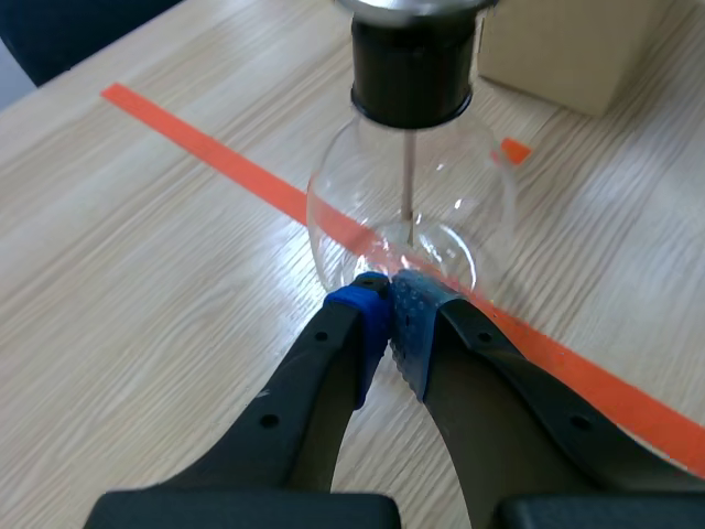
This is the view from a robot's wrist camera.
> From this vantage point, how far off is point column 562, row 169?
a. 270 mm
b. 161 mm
a. 270 mm
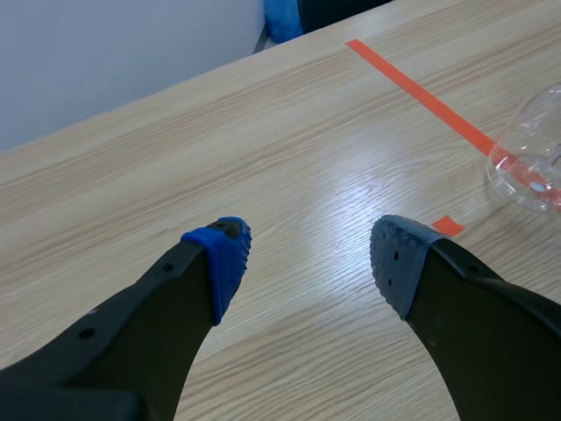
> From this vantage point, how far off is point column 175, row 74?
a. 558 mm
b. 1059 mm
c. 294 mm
b. 1059 mm
